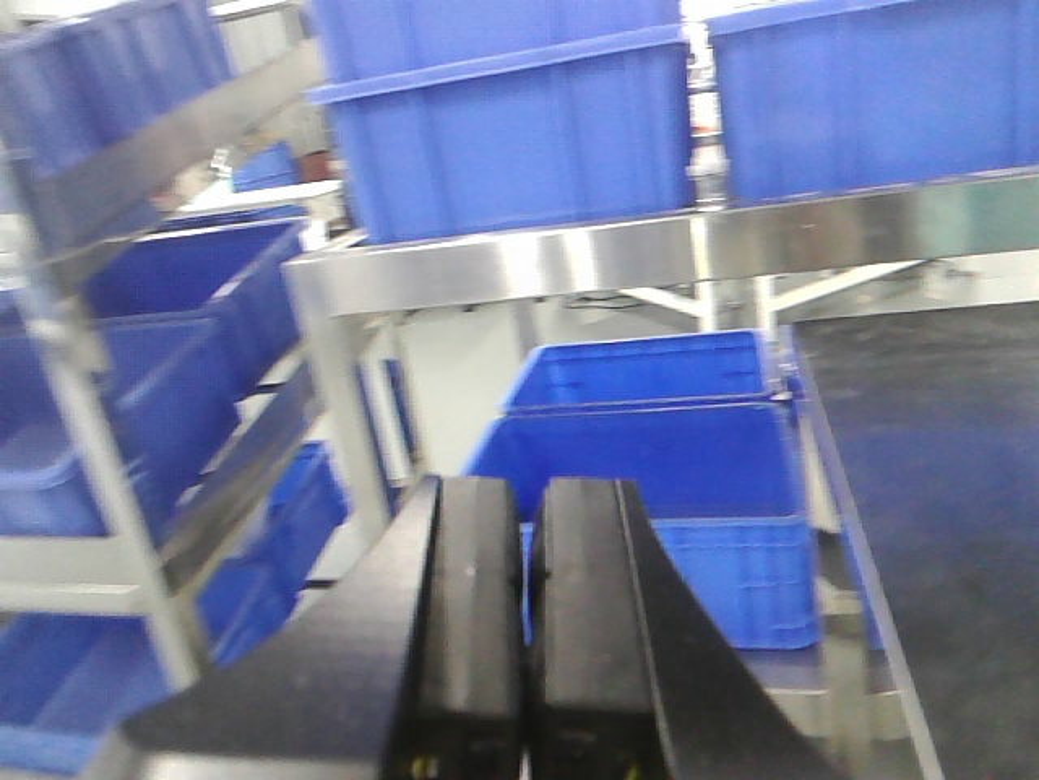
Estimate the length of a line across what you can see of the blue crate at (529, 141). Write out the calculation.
Real size: about 32.2 cm
Edge pixels: (351, 173), (686, 114)
Size in the image = sqrt((686 - 351)^2 + (173 - 114)^2) = 340 px
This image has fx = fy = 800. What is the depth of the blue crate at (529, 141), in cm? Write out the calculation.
Distance from the camera = focal length * real size / size in the image = 800 * 32.2 / 340 = 75.8 cm
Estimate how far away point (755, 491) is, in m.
1.187
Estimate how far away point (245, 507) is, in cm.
106.1
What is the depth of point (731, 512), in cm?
119.8
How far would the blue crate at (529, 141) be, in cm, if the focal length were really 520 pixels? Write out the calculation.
Distance from the camera = focal length * real size / size in the image = 520 * 32.2 / 340 = 49.2 cm
